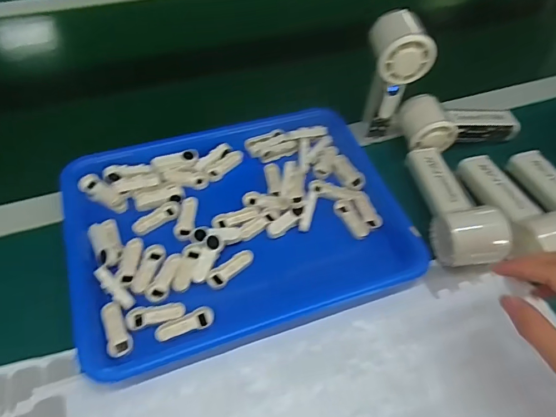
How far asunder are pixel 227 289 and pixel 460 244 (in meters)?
0.229

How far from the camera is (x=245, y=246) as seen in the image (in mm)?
426

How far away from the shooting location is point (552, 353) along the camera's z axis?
0.976ft

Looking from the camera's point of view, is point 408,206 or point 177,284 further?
point 408,206

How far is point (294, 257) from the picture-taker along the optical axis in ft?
1.399

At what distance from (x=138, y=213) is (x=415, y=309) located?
0.299 metres

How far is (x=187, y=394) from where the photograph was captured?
1.119 ft

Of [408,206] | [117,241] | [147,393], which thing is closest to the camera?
[147,393]

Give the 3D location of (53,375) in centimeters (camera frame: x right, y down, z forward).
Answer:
(-18.8, 14.0, 34.5)

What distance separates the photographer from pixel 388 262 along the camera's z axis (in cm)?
42.3

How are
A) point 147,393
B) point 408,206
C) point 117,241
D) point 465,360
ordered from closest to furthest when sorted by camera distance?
point 147,393
point 465,360
point 117,241
point 408,206

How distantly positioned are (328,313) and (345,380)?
63mm

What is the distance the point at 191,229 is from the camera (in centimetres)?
43.5

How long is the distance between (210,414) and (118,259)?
170 mm

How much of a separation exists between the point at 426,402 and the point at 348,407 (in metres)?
0.070

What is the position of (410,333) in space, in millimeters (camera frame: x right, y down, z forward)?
(124, 118, 388)

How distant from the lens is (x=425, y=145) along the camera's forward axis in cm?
50.2

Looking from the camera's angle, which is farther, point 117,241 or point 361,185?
point 361,185

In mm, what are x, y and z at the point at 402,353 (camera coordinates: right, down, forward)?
(114, 133, 377)

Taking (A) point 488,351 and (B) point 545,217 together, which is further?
(B) point 545,217

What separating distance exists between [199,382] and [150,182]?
216 millimetres

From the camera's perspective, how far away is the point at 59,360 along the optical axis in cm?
35.4

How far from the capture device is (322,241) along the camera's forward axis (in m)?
0.438
